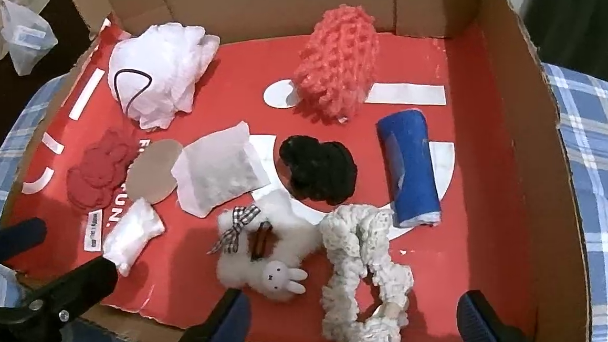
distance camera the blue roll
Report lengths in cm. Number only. 17.8
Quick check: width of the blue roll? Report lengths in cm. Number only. 2.6
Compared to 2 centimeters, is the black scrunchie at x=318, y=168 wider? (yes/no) Yes
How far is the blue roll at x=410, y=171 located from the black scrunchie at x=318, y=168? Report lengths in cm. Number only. 5.1
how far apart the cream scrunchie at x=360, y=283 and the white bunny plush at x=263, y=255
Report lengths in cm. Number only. 5.3
